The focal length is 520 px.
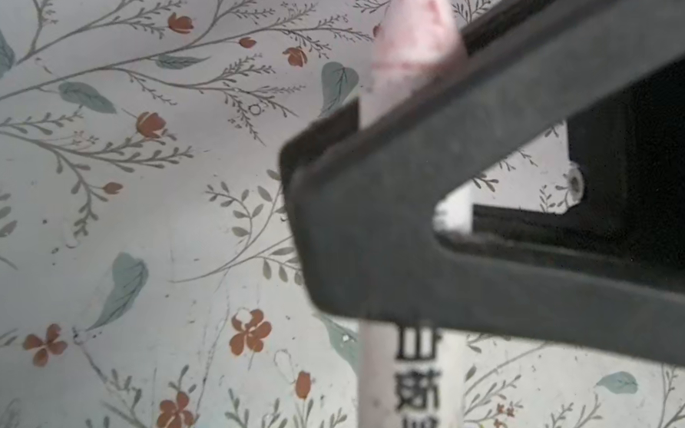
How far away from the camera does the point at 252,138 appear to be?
247 millimetres

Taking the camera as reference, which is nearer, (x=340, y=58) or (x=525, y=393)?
(x=525, y=393)

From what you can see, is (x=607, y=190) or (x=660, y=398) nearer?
(x=607, y=190)

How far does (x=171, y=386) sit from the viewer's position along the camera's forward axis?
0.677ft

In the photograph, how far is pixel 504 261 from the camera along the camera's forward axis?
60 millimetres

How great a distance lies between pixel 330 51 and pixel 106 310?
154 millimetres

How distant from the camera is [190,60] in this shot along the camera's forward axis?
0.251 metres

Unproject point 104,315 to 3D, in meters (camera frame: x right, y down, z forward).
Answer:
(-0.085, 0.034, 0.209)

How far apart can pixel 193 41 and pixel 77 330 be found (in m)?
0.128

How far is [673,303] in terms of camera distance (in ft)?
0.193

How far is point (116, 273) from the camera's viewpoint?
0.703 feet

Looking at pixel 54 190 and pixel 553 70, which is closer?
pixel 553 70

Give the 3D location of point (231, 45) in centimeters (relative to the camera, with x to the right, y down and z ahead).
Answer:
(-5.3, -7.9, 26.0)

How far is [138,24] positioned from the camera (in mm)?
250

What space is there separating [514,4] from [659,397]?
260 millimetres

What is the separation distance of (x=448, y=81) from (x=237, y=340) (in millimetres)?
179

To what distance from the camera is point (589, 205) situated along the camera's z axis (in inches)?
3.91

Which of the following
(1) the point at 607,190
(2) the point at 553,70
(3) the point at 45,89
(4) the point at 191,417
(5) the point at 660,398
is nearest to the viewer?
(2) the point at 553,70

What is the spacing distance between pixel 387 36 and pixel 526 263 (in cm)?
3.2

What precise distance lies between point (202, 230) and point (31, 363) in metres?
0.069

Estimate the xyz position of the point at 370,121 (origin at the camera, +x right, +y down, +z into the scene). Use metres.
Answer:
(0.004, -0.011, 0.065)

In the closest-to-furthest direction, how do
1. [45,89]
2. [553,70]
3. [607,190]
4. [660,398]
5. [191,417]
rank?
[553,70], [607,190], [191,417], [45,89], [660,398]

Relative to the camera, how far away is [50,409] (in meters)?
0.195
